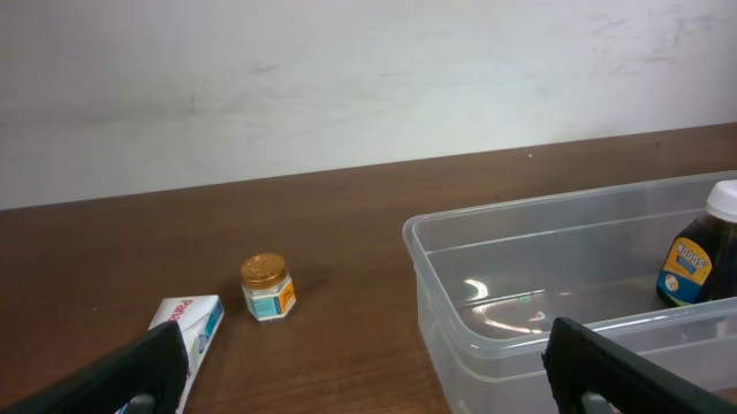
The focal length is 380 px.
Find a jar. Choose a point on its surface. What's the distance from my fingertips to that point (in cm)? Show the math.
Where the fingertips would meet: pixel (366, 340), depth ≈ 9.5 cm
Jar: pixel (267, 286), depth ≈ 31.8 cm
Ahead = object depth - fingertip depth = 31.8 - 9.5 = 22.3 cm
Right of the fingertips ≈ -8.6 cm
Down from the fingertips ≈ 3.4 cm
Distance = √(ahead² + right² + down²) = √(22.3² + (-8.6)² + 3.4²) = 24.1 cm
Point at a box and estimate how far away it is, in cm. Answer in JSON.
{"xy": [525, 262], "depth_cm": 32.3}
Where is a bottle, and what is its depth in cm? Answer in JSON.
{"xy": [697, 280], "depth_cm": 28.9}
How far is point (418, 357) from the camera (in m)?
0.29
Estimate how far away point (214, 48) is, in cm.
52.0
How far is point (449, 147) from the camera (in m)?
0.65
